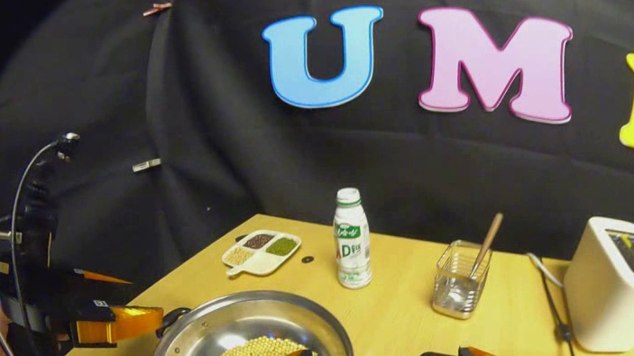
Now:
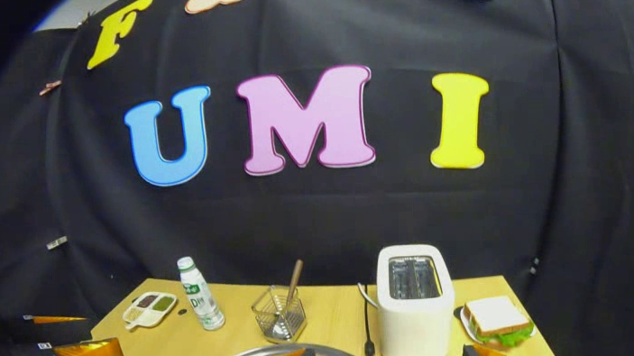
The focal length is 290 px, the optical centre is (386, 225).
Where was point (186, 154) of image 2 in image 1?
[343, 74]
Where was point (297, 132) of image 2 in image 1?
[489, 72]
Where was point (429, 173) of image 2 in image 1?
[613, 149]
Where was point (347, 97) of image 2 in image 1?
[548, 50]
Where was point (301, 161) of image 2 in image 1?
[490, 104]
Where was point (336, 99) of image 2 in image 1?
[536, 49]
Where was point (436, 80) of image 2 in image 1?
[630, 58]
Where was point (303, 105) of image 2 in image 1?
[499, 47]
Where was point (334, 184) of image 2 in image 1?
[519, 137]
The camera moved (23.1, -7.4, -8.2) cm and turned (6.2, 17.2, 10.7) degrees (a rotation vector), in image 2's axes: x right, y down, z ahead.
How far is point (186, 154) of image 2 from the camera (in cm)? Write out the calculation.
Match in image 1: (343, 74)
Lens distortion: too large to triangulate
Depth ≈ 70.3 cm
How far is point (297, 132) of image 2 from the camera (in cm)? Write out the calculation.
Match in image 1: (489, 72)
Lens distortion: too large to triangulate
Depth ≈ 72.5 cm
